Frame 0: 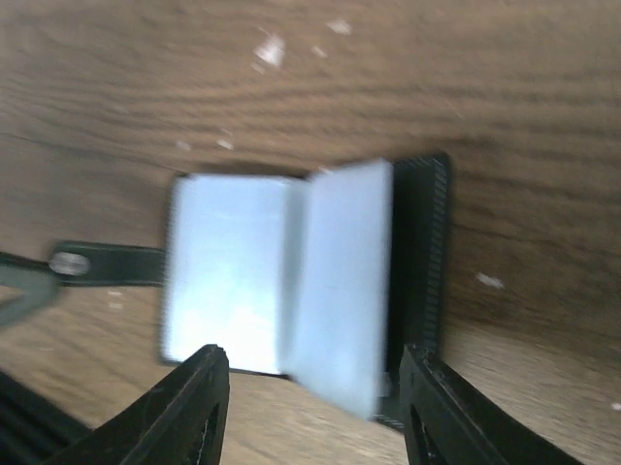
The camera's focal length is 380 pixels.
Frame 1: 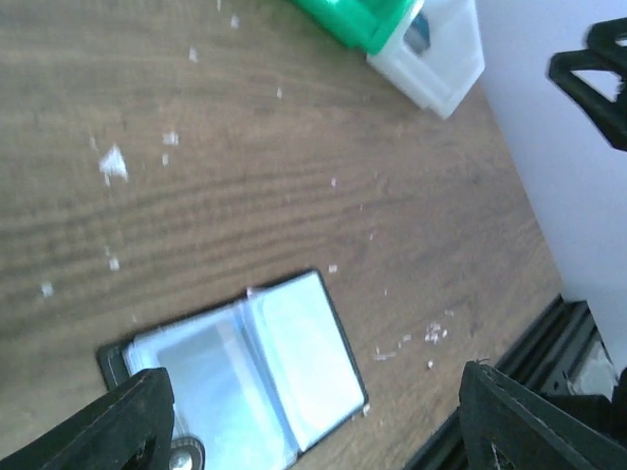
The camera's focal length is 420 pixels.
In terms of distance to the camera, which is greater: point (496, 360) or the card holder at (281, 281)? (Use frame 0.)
the card holder at (281, 281)
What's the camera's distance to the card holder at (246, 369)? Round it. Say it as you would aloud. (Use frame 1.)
twenty-three centimetres
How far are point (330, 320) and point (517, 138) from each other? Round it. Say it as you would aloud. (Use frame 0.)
eleven centimetres
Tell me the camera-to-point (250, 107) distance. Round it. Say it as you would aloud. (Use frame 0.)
twenty-two centimetres
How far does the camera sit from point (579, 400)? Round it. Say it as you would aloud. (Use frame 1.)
forty-one centimetres
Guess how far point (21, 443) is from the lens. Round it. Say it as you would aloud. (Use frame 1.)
seventeen centimetres
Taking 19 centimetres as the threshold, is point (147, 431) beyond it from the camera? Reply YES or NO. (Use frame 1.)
NO
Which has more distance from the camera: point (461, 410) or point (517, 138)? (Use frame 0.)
point (517, 138)
